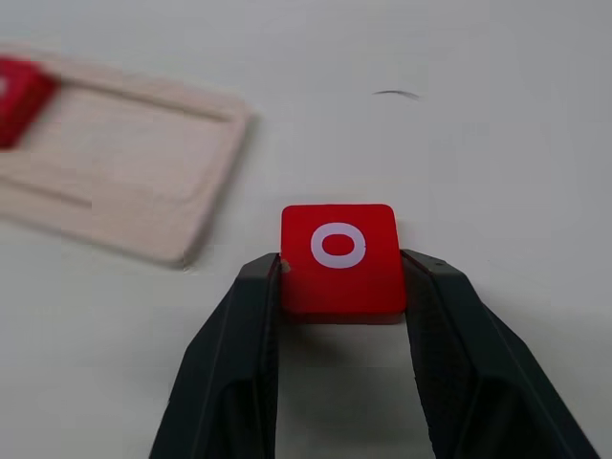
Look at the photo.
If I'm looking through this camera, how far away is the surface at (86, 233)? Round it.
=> Depth: 11 cm.
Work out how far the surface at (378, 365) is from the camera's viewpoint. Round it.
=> Estimated at 10 cm.
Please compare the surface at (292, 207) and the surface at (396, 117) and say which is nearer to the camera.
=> The surface at (292, 207) is nearer the lens.
